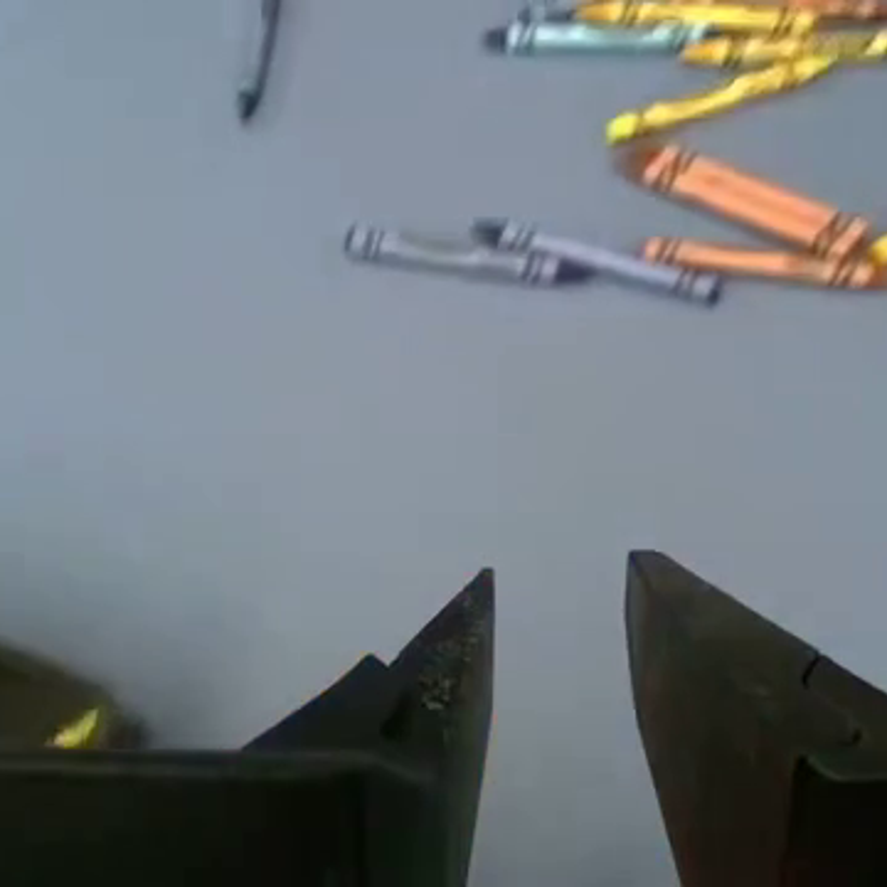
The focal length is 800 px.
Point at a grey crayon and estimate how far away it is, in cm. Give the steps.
Position in the image: (673, 282)
Opposite edges: (473, 228), (721, 292)
Apparent size = √((721 − 473)² + (292 − 228)²) = 256 px
True size ≈ 9.2 cm
Distance = focal length × true size ÷ apparent size = 800 × 9.2 ÷ 256 = 28.7 cm
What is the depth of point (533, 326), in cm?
28.5
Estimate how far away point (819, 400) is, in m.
0.267
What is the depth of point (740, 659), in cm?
7.4
